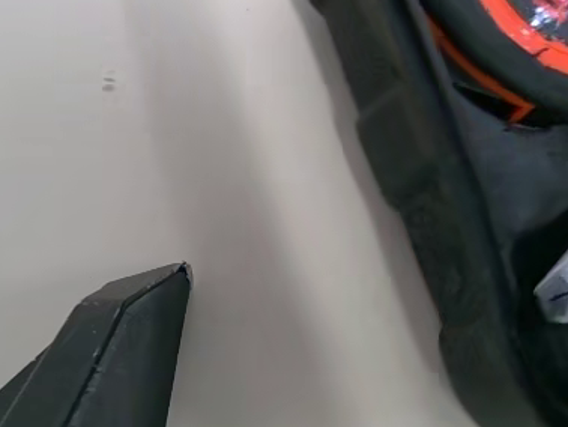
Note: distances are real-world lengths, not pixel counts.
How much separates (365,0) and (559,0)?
0.039 m

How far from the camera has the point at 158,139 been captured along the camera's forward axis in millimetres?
110

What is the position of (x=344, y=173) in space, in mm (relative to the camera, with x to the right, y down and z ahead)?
(12, -8, 118)

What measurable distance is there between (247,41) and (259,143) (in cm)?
2.2

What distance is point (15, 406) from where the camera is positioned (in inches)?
2.55

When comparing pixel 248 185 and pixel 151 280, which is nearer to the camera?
pixel 151 280

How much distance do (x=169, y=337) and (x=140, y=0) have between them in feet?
0.216

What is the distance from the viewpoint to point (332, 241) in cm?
11.3

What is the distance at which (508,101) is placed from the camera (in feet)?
0.350

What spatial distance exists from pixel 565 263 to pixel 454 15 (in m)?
0.047

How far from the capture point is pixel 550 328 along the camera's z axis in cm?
9.6

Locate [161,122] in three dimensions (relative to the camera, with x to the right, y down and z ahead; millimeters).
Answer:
(-22, -16, 111)

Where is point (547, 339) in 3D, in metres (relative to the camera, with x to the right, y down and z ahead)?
(0.044, 0.021, 0.094)

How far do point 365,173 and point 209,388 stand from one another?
0.169 feet

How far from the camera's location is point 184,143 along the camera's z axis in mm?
111

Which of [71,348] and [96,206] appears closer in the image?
[71,348]

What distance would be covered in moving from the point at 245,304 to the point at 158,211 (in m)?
0.022

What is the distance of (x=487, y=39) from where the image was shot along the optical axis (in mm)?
103

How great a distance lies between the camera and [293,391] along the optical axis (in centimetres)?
10.1

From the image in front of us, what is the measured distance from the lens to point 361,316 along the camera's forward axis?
10.9 centimetres
